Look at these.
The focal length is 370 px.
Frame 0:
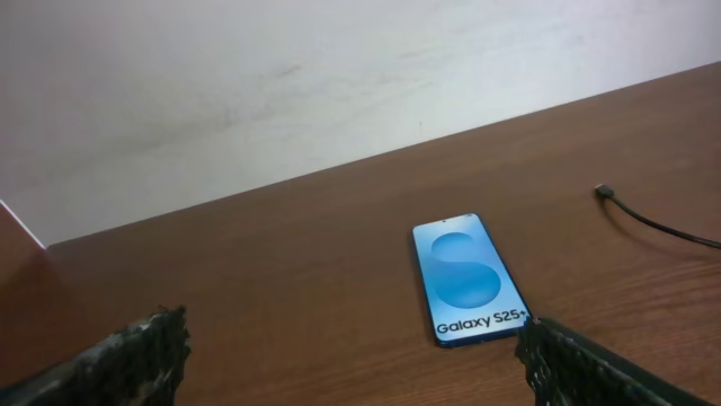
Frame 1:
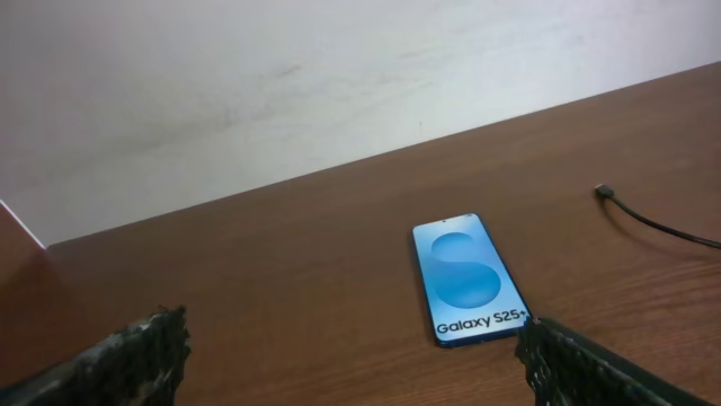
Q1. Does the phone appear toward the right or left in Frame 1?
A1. Right

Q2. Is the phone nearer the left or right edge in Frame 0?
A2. Right

